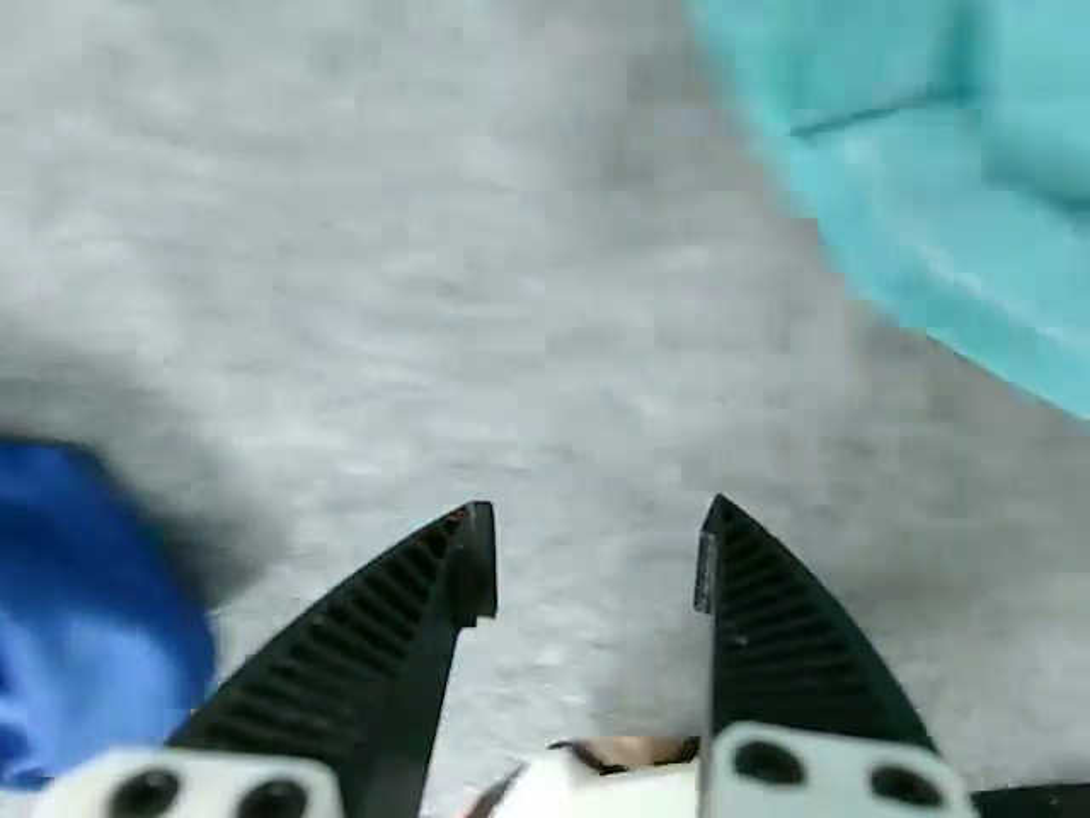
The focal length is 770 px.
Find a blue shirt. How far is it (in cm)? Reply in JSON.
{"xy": [86, 597], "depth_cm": 18.6}
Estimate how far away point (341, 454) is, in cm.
19.5
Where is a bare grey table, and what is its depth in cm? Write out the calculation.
Position in the image: (428, 256)
Edge pixels: (51, 408), (1049, 408)
Apparent size = 1049 - 51 = 998 px
Physical size ~ 24.0 cm
Distance from the camera = focal length * physical size / apparent size = 770 * 24.0 / 998 = 18.5 cm
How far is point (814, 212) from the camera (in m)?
0.167
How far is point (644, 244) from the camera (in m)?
0.170
